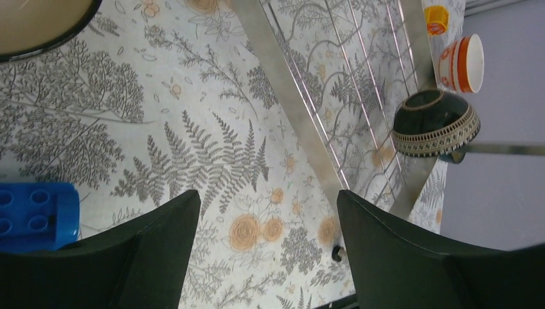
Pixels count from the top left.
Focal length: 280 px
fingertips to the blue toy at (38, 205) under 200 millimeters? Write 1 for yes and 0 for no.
1
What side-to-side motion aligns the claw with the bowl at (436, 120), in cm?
Right by 21.1 centimeters.
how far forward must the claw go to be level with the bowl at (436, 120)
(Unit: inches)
7.2 inches.
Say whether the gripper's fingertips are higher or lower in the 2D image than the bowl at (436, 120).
Lower.
